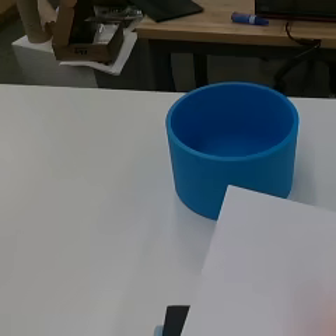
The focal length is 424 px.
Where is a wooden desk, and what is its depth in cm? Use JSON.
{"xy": [294, 27], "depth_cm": 124.4}
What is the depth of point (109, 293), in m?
0.466
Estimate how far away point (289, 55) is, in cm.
123.4
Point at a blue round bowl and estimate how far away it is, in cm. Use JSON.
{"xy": [233, 143], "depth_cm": 63.8}
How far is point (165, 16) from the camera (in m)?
1.282
